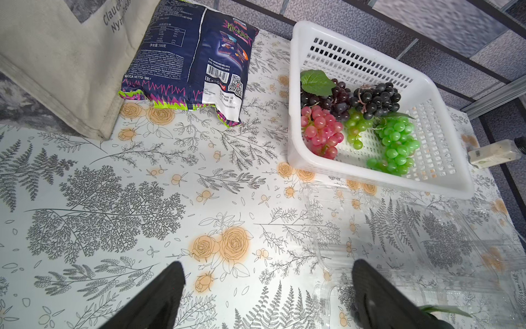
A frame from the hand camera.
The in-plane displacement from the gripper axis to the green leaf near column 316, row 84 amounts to 4 inches right and 2 inches up.
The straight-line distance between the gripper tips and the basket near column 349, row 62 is 16 inches.
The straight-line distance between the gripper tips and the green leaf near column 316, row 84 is 13 inches.
